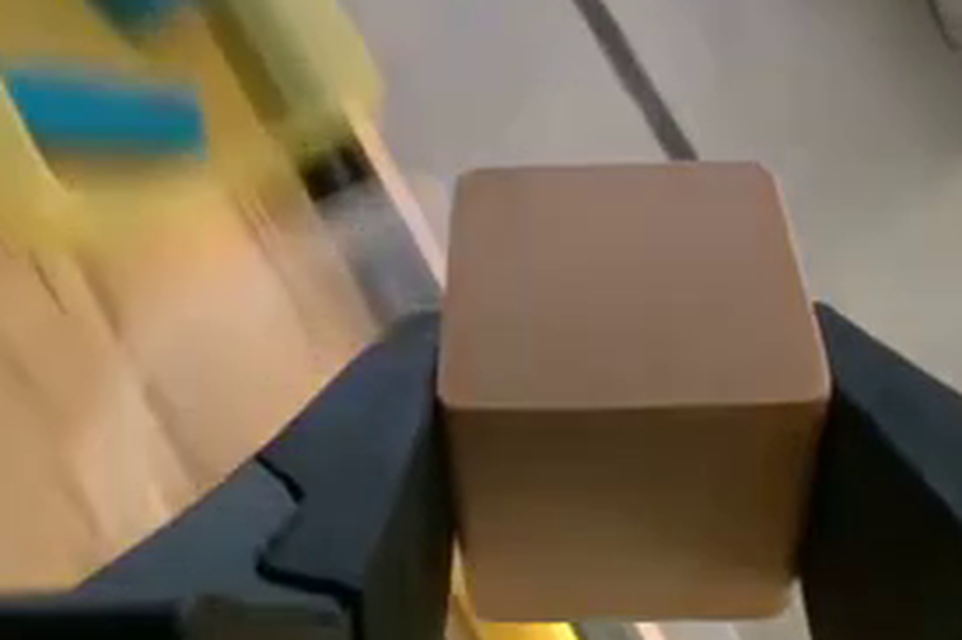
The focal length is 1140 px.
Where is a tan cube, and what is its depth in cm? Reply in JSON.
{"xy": [634, 358], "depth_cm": 9.0}
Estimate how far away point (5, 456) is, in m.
0.34
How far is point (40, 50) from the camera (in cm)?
41.3
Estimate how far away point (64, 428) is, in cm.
35.8
